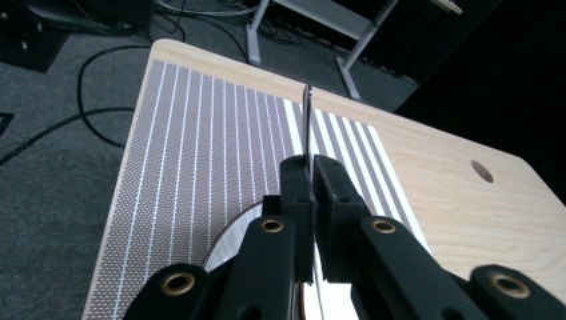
the surface at (55, 282) depth (from camera) ... 658 millimeters
range the surface at (75, 60) to the surface at (272, 168) ... 1159 millimeters
the surface at (75, 60) camera range ... 1067 millimeters
the surface at (272, 168) range from camera ... 281 millimeters
depth at the surface at (48, 207) ... 744 millimeters
measured depth of the surface at (278, 191) ... 266 millimeters
viewer distance to the surface at (15, 96) ... 879 millimeters
real distance the surface at (15, 96) to the surface at (48, 207) ... 404 millimeters
